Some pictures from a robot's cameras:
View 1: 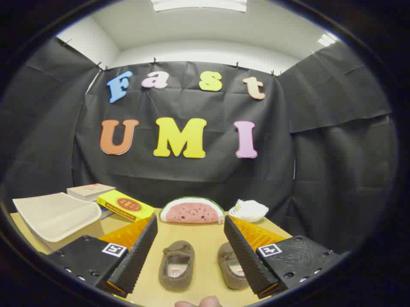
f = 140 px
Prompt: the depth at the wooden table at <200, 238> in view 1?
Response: 42.8 cm

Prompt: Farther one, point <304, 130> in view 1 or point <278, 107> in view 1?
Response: point <278, 107> in view 1

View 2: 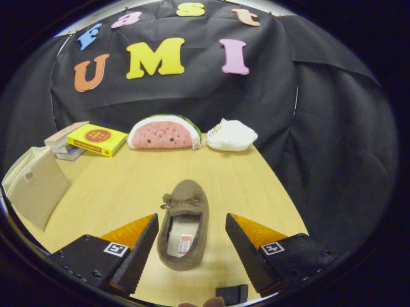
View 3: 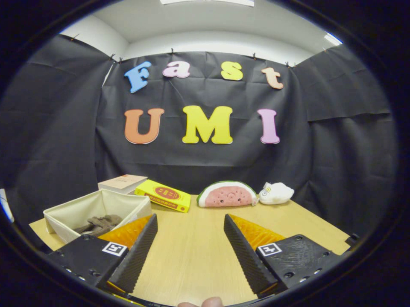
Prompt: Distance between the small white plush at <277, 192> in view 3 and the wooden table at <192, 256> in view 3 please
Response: 54.0 cm

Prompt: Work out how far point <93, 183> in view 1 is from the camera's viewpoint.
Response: 79.8 cm

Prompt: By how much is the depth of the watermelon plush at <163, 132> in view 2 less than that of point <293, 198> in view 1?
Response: 31.0 cm

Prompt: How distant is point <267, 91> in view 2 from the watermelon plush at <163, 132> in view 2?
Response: 66.2 cm

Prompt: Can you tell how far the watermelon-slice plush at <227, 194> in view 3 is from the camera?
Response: 63.3 cm

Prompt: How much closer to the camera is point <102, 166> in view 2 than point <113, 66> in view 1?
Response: 48.6 cm

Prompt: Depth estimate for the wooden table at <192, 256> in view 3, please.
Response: 26.8 cm

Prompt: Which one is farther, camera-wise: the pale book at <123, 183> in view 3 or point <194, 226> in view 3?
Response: the pale book at <123, 183> in view 3

